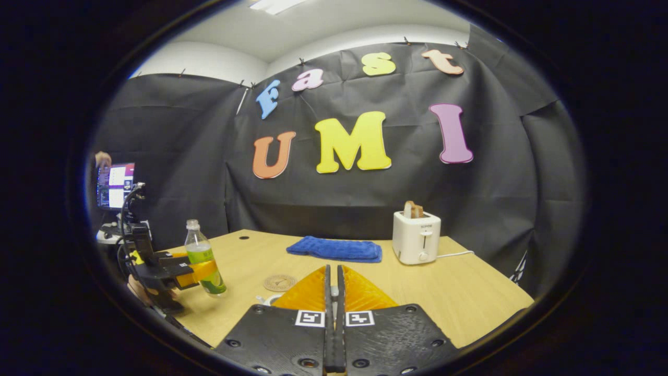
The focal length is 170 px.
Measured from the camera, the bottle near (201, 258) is 23 cm away.
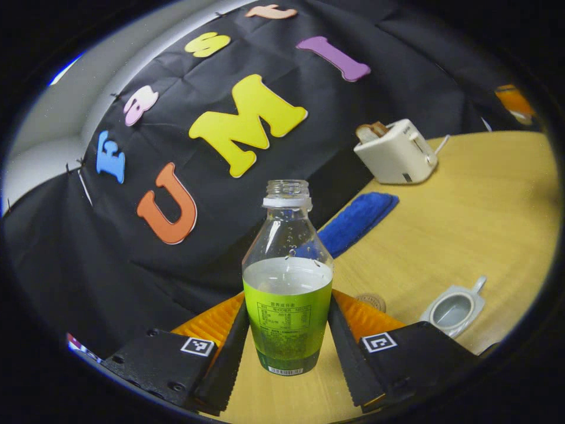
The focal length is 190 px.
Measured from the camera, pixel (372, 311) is 9 cm away.
